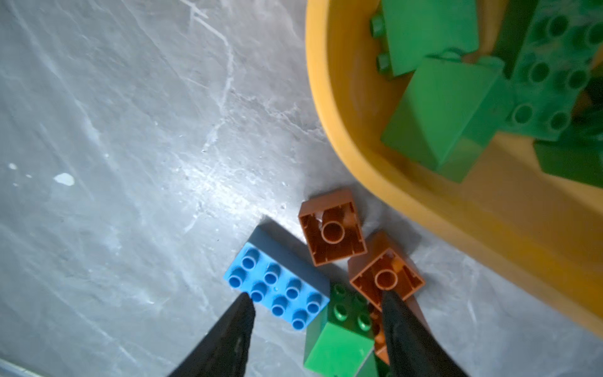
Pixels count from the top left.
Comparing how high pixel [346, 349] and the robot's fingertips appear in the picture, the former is lower.
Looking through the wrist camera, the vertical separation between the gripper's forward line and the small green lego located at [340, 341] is 5.0 cm down.
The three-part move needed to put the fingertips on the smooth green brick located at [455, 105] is 5.5 cm to the right, 7.6 cm up and 2.2 cm forward.
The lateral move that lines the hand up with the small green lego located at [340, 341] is 1.7 cm to the right.
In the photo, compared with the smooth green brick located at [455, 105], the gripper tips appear lower.
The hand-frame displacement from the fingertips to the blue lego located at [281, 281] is 1.9 cm to the left, 2.7 cm down and 3.2 cm forward.
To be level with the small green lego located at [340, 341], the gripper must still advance 1.1 cm.
